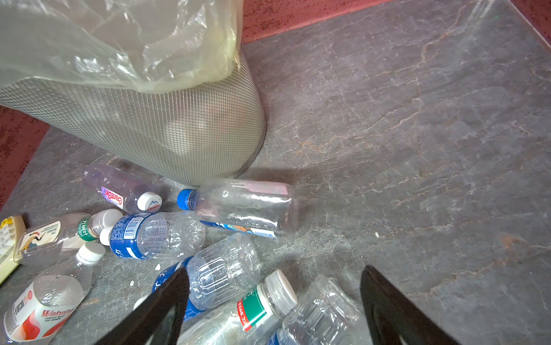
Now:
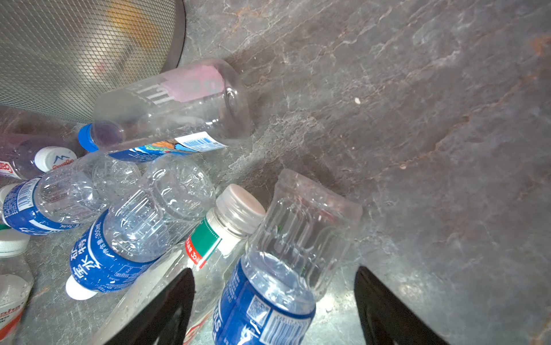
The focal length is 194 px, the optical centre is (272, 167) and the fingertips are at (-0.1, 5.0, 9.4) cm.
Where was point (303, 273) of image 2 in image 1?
out of view
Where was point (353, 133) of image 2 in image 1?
[370, 258]
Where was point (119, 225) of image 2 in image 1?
[198, 278]
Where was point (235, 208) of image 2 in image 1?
[280, 291]
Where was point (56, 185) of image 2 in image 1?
[156, 229]
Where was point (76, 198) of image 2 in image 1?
[167, 243]
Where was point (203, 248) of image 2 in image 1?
[250, 315]
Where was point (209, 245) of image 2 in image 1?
[255, 314]
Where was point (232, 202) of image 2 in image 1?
[278, 285]
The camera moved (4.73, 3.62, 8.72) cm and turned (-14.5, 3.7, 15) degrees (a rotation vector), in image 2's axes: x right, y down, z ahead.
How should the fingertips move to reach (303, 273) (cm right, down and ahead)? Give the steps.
In image 1: out of view, so can't triangulate
Depth ≈ 11.9 cm
Right of the camera ≈ 1.9 cm
Down from the camera ≈ 6.1 cm
From the fingertips = (right, down, depth) - fingertips = (1.9, 6.1, 11.9) - (-0.1, 5.0, 9.4) = (2.0, 1.1, 2.5) cm
Is that point where the fingertips would close? no
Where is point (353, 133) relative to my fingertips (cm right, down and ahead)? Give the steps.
In image 1: (370, 258)
Lens distortion: small, but non-square pixels can throw off triangulation
Depth ≈ 17.1 cm
Right of the camera ≈ 7.1 cm
Down from the camera ≈ -2.8 cm
From the fingertips = (right, down, depth) - fingertips = (7.1, -2.8, 17.1) - (-0.1, 5.0, 9.4) = (7.2, -7.8, 7.7) cm
Is that point where the fingertips would close? no
